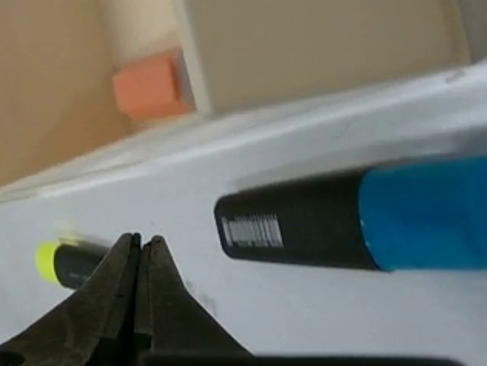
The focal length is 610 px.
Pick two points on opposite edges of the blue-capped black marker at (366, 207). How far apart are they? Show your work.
True size ≈ 2.5 cm
Edges: (366, 170), (367, 269)
Size in pixels = sqrt((367 - 366)^2 + (269 - 170)^2) = 99 px
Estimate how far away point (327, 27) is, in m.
0.116
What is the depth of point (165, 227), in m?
0.273
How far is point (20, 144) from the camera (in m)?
0.249
